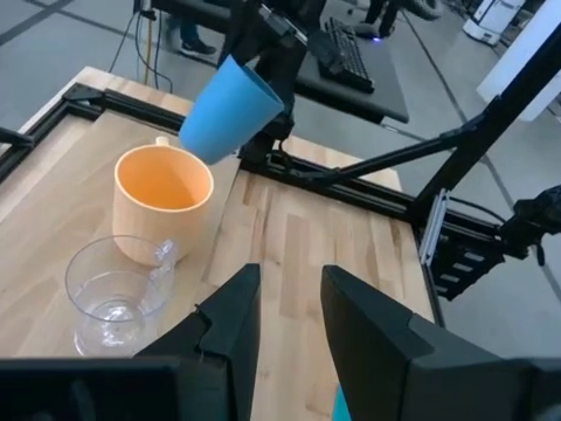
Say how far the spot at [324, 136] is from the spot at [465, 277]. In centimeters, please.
150.6 centimeters
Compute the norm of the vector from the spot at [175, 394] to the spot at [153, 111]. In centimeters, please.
75.1 centimeters
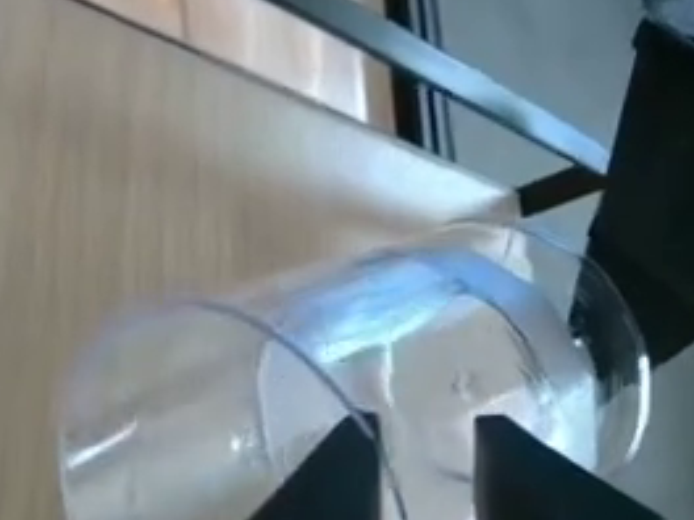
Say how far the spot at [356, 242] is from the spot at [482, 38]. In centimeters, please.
220.5 centimeters
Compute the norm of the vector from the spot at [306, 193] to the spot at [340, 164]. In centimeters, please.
1.6 centimeters
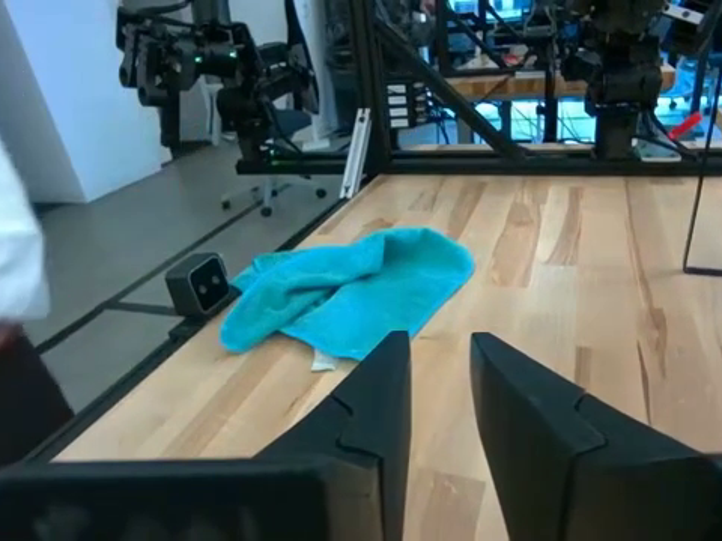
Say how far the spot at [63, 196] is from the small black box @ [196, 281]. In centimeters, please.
401.3 centimeters
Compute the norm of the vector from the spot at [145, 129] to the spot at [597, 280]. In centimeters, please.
440.6 centimeters
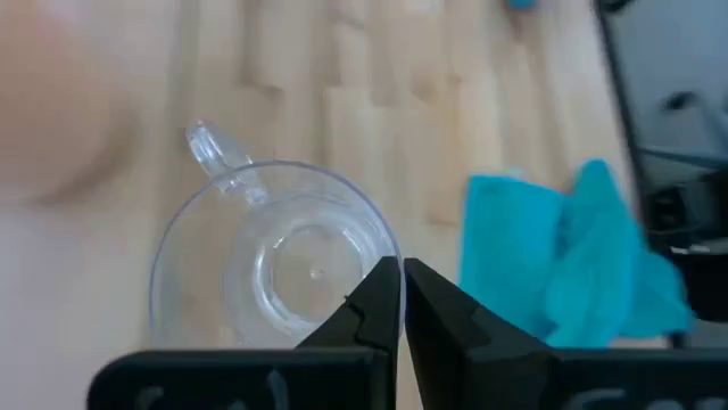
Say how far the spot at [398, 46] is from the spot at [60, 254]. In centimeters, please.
34.2 centimeters
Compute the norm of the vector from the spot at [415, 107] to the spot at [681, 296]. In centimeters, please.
32.5 centimeters
